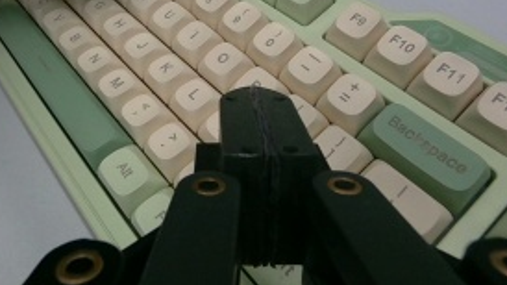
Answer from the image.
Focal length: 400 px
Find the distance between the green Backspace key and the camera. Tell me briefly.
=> 123 mm, roughly.
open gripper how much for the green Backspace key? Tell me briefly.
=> About 17 mm, judging by the image.
